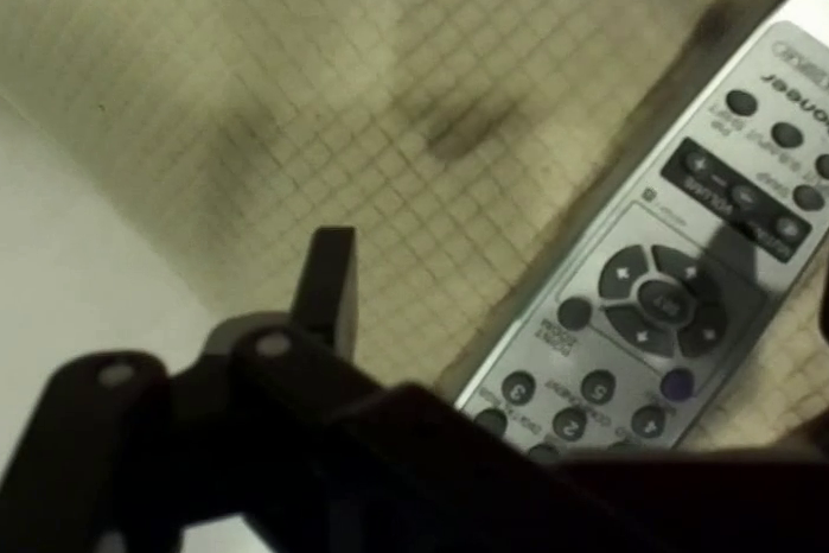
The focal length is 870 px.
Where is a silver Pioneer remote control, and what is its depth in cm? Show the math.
Position in the image: (700, 239)
Opposite edges: (640, 155), (796, 282)
Span in the image = √((796 − 640)² + (282 − 155)²) = 201 px
Actual span ≈ 4.3 cm
Distance = focal length × actual span / span in the image = 870 × 4.3 / 201 = 18.6 cm
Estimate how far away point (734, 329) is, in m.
0.188
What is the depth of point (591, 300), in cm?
18.9
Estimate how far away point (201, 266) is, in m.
0.251
